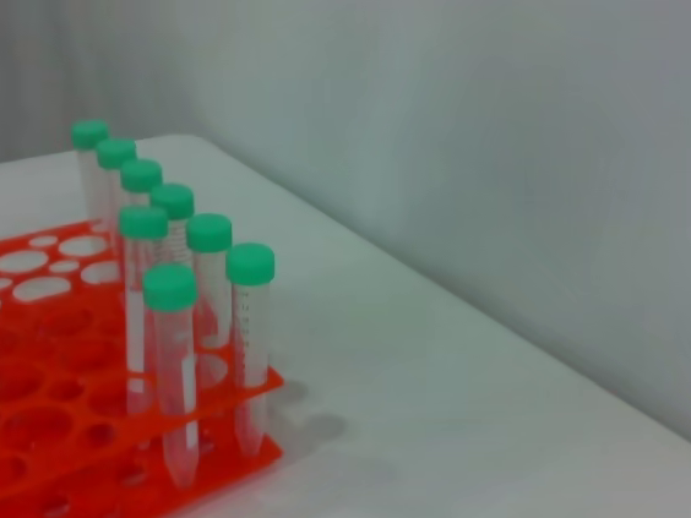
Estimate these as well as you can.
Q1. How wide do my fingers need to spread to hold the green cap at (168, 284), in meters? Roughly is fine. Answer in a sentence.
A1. The breadth of the green cap at (168, 284) is about 0.02 meters.

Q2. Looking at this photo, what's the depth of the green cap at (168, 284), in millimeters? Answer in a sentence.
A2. The green cap at (168, 284) has a depth from the camera of 284 millimeters.

